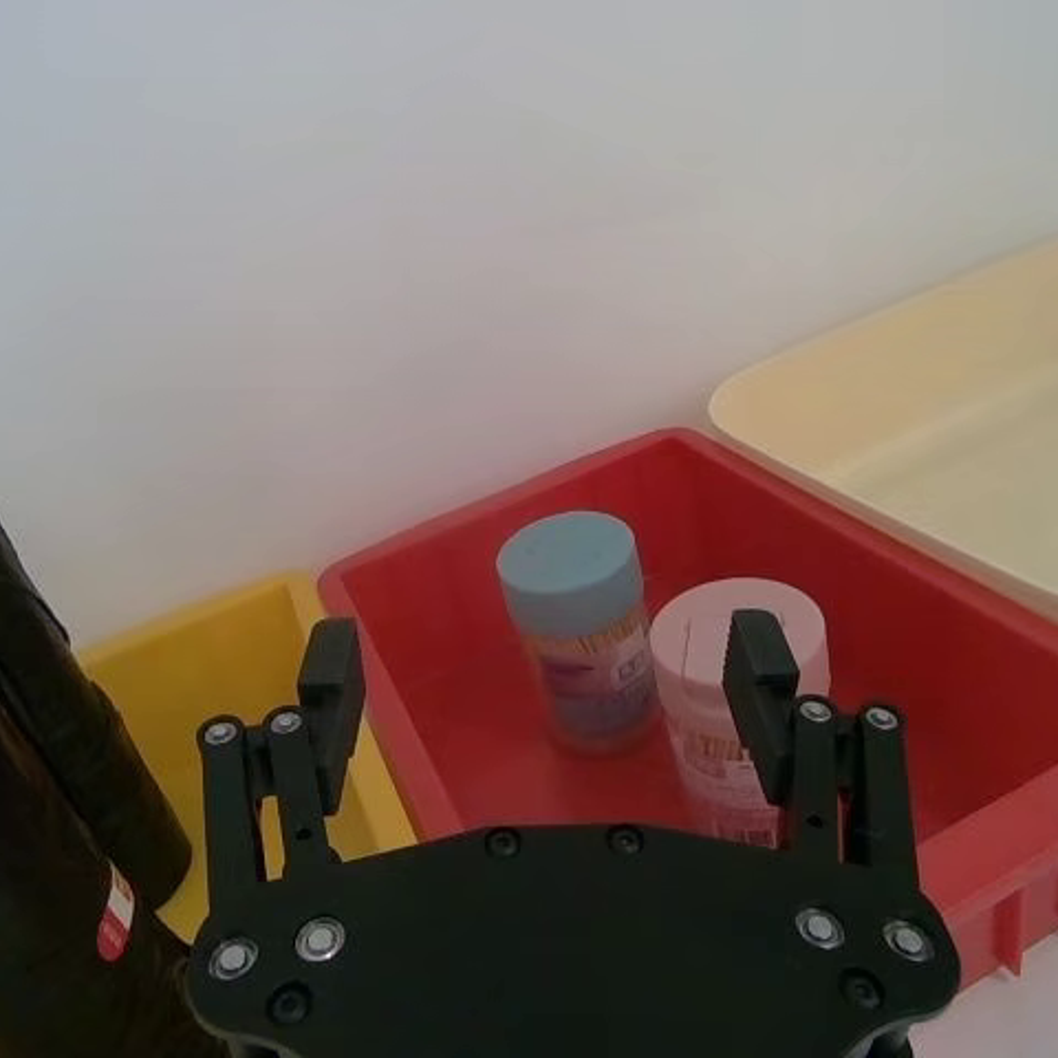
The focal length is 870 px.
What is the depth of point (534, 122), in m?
0.354
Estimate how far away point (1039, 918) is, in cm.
21.4
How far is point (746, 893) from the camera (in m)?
0.107
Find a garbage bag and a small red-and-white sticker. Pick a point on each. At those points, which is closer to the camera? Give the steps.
Garbage bag: pixel (3, 869), depth: about 16.8 cm
Small red-and-white sticker: pixel (113, 904), depth: about 19.6 cm
Depths: 16.8 < 19.6
Closer to the camera: garbage bag
